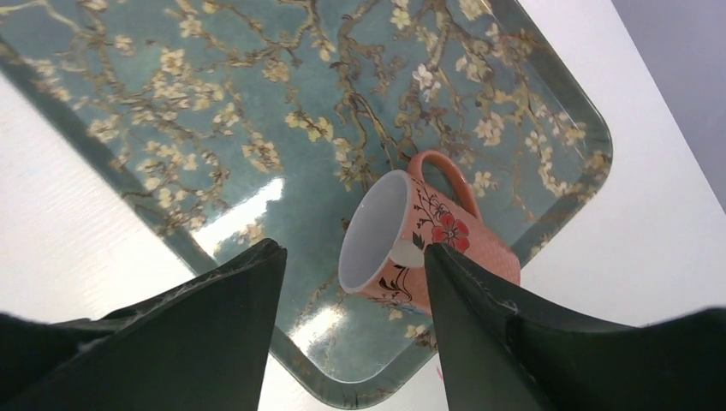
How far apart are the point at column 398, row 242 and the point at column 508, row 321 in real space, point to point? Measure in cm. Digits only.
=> 11.9
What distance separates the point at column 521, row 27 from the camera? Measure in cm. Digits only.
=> 28.7
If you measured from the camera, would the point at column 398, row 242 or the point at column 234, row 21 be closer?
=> point at column 398, row 242
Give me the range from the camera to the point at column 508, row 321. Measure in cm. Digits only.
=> 7.1
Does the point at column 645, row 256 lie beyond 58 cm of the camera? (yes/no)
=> no
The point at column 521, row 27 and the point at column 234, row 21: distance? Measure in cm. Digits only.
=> 21.7
